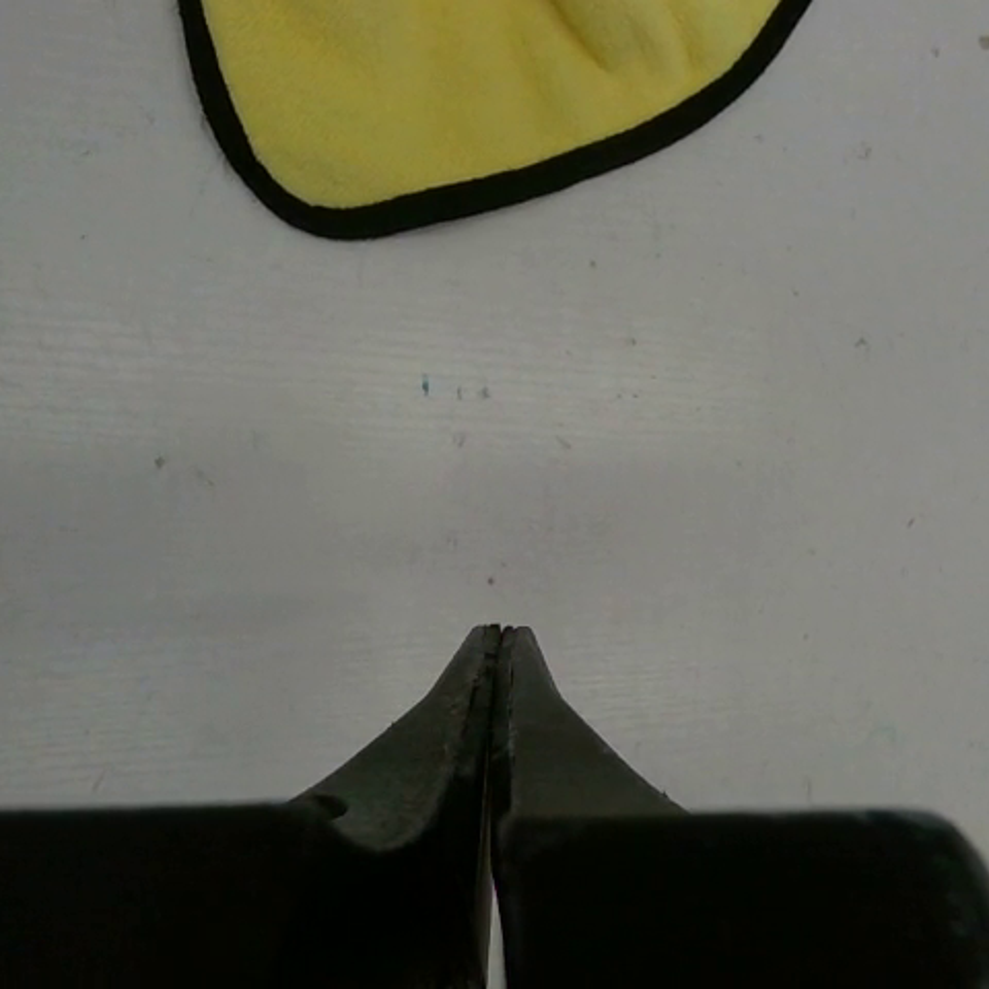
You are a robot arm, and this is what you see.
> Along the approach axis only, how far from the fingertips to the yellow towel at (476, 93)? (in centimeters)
~16.8 centimeters.
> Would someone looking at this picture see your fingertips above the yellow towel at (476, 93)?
No.
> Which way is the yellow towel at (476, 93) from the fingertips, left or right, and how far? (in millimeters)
Left 12 millimeters.
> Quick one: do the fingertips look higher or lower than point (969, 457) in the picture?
Lower.
